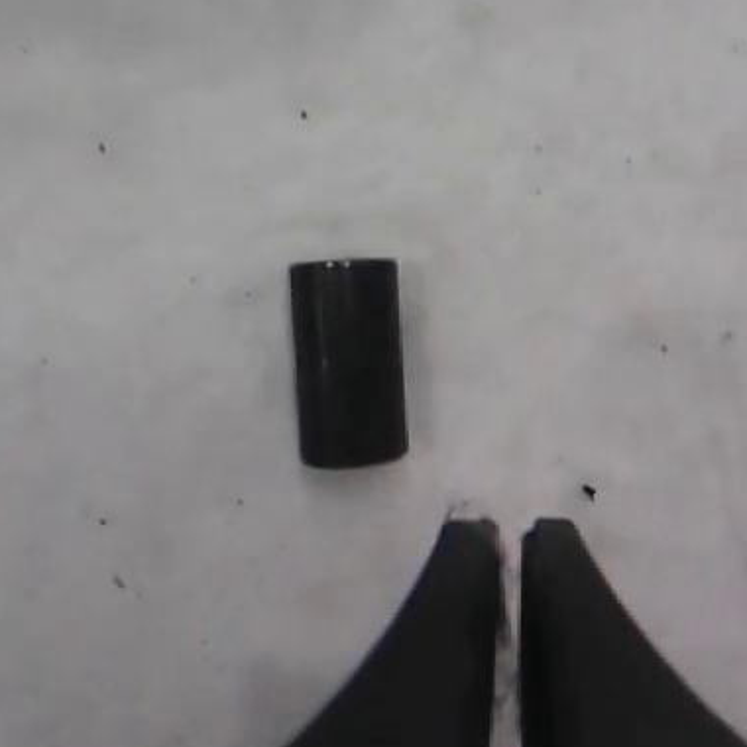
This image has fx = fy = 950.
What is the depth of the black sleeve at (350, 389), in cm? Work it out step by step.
True size ≈ 3.5 cm
Endpoints: (342, 259), (355, 467)
Size in the image = sqrt((355 - 342)^2 + (467 - 259)^2) = 208 px
Depth = focal length * true size / size in the image = 950 * 3.5 / 208 = 16.0 cm
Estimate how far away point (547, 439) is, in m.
0.17
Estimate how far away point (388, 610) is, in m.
0.17
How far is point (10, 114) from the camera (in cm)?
16.1
